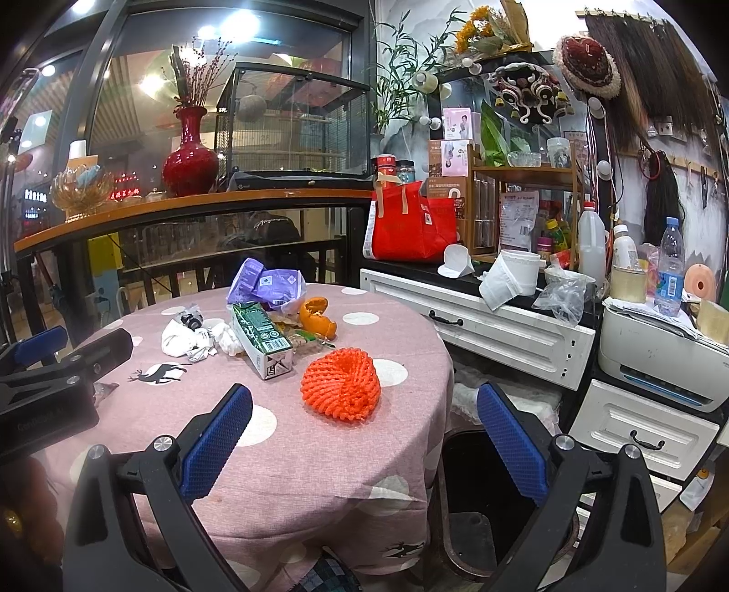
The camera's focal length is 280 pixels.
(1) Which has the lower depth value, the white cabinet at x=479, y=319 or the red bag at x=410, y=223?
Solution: white cabinet
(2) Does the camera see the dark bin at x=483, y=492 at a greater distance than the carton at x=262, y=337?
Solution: yes
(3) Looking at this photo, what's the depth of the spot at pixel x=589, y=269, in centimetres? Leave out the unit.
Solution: 53.9
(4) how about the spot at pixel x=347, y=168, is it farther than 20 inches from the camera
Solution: yes
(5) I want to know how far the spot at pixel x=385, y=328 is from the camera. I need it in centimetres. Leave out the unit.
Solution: 49.7
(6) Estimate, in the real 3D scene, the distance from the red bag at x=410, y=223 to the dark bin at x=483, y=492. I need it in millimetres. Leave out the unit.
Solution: 771
